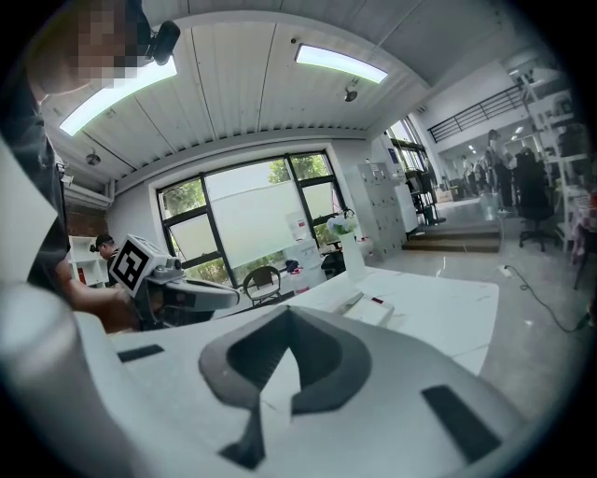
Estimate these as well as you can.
In this image, is the phone near (x=370, y=309) over 0.6 ft away from the camera? Write 1 for yes and 0 for no.
1
Tell me the distance between the spot at (x=265, y=211) and the phone near (x=370, y=309). A rough figure will do.
8 ft
Where along the depth axis is the spot at (x=296, y=279), counting from the camera? A rough figure will do.
6 ft
does the spot at (x=324, y=208) sit closer to the lens than the spot at (x=256, y=225) does
Write 1 for yes and 0 for no.
0
Find the distance between the spot at (x=296, y=279) and the spot at (x=298, y=239). A rough figure will do.
2 ft
What distance separates the spot at (x=400, y=199) from the camera? A rough figure will do.
8 ft
Camera-to-spot at (x=298, y=239) range? A rough figure will do.
7 ft
